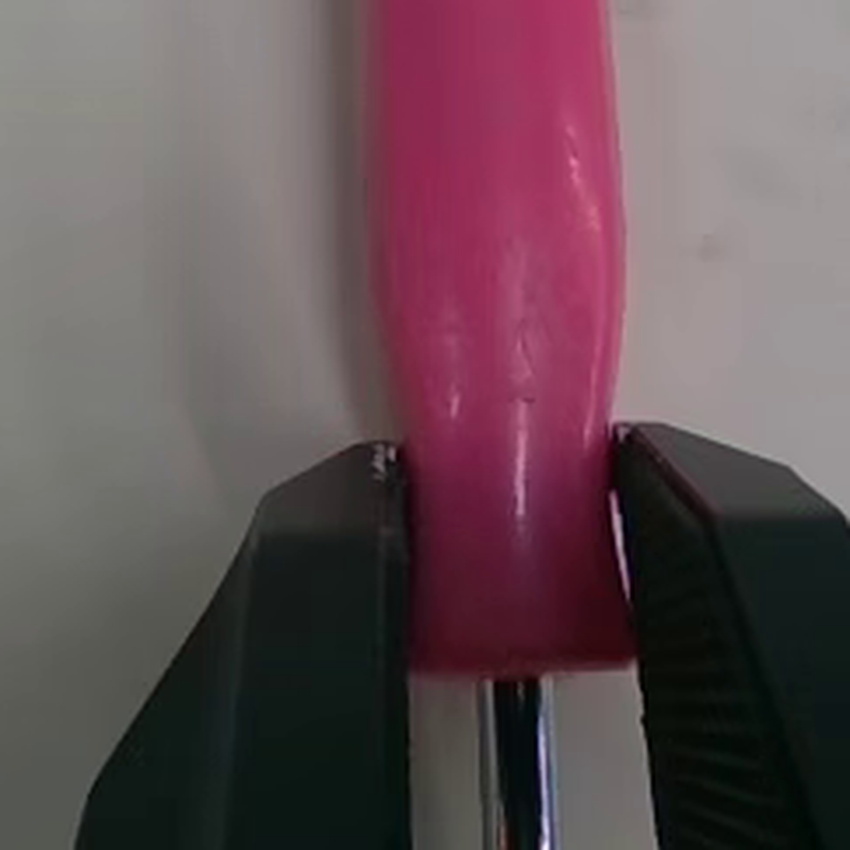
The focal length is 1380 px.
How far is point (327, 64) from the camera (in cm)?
12.1
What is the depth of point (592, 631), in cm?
9.2
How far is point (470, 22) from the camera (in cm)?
10.1
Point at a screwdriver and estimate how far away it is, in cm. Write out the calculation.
Pixel: (494, 29)
Opposite edges: (402, 419), (611, 406)
Apparent size = sqrt((611 - 402)^2 + (419 - 406)^2) = 209 px
Real size ≈ 1.5 cm
Depth = focal length * real size / apparent size = 1380 * 1.5 / 209 = 9.9 cm
